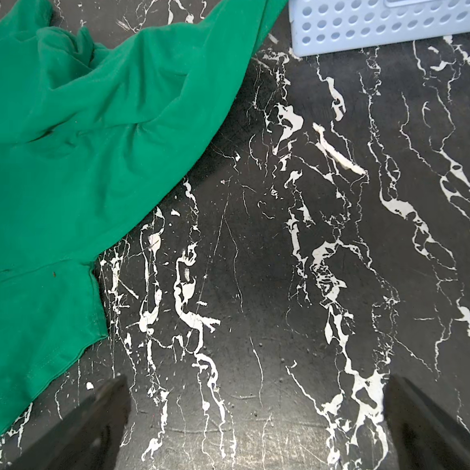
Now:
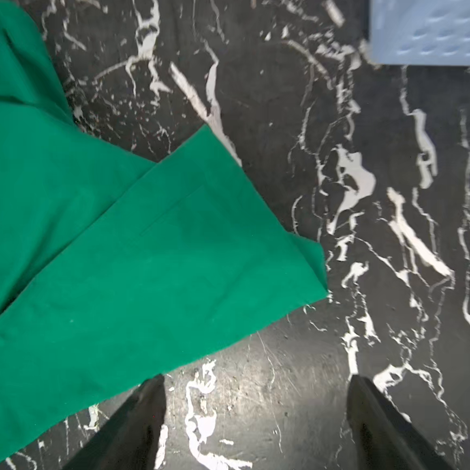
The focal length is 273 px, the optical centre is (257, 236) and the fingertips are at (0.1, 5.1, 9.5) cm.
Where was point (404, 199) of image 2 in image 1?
[324, 128]
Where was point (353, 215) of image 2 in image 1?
[290, 142]
